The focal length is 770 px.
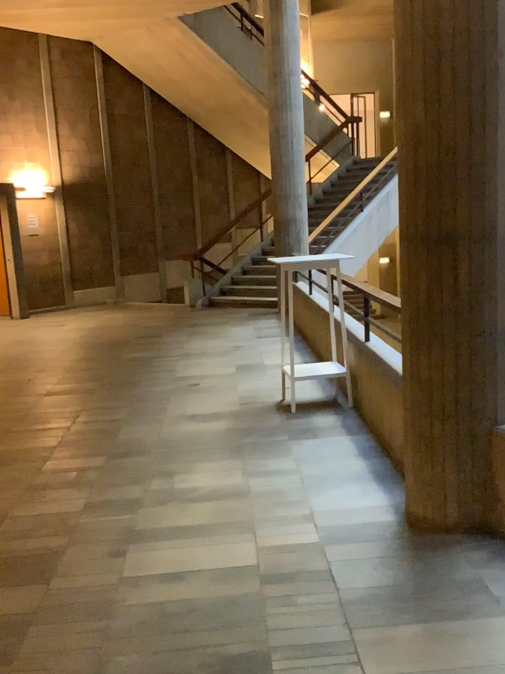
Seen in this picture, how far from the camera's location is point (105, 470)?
4.75 m

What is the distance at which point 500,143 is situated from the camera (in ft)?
10.8

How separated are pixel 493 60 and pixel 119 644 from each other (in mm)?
2759

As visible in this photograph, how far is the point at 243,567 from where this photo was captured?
11.0 feet

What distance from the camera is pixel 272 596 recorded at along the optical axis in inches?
122

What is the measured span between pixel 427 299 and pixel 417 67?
1.02 m

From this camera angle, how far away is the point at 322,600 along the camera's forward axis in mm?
3035

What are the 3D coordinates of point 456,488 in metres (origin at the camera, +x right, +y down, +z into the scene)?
(0.95, 0.70, 3.54)

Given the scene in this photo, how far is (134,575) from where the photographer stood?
3.35m

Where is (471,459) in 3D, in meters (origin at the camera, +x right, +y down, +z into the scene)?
(1.01, 0.56, 3.53)

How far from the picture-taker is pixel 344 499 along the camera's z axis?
4102 mm

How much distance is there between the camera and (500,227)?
134 inches

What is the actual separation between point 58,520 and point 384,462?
190cm

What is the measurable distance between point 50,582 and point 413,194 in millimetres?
2332

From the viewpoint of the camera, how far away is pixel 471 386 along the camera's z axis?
11.4ft

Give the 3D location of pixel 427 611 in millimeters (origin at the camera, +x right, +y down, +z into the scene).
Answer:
(665, 1039, 2899)
